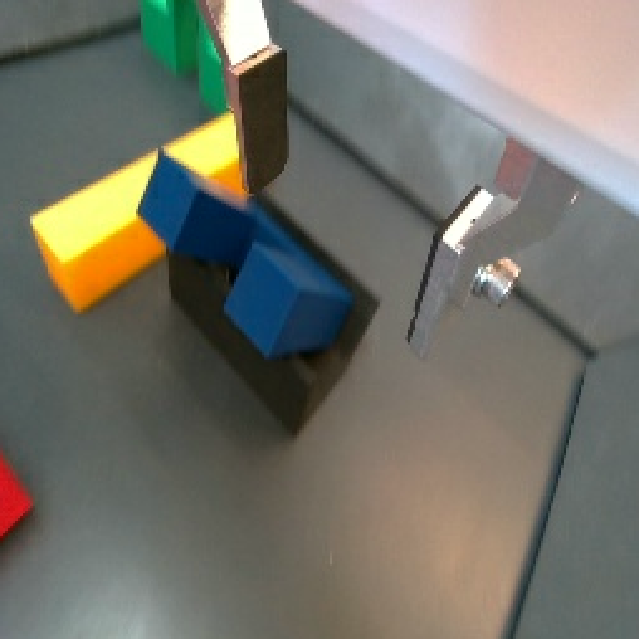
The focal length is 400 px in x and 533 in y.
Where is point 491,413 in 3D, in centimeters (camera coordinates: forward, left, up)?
(29.4, -12.8, -5.3)

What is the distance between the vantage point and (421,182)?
0.40 meters

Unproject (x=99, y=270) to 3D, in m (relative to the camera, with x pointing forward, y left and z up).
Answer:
(0.254, 0.144, 0.024)

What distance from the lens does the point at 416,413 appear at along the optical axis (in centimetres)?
27.9

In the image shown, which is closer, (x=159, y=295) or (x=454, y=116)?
(x=159, y=295)

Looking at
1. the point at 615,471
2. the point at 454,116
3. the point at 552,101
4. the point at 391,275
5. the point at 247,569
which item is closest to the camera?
the point at 552,101

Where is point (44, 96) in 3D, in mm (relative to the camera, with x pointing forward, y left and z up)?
(359, 256, 156)

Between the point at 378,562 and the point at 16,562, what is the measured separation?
18.5 cm

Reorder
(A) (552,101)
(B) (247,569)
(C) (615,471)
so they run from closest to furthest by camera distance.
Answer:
(A) (552,101), (B) (247,569), (C) (615,471)

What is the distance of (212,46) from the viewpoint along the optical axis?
37.3cm

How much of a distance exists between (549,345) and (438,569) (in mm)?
197

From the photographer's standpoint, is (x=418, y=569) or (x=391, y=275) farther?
(x=391, y=275)

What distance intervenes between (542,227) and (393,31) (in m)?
0.05

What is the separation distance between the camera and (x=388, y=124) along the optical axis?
0.41 meters

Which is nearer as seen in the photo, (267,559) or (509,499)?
(267,559)

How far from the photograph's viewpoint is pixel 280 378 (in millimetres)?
229

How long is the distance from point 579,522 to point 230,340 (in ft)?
0.76

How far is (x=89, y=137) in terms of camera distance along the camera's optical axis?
1.133ft

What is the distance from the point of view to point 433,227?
1.284 feet

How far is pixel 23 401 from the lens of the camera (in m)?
0.22

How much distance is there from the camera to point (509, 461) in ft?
0.91

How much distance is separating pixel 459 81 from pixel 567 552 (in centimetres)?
24.2

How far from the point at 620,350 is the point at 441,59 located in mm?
343
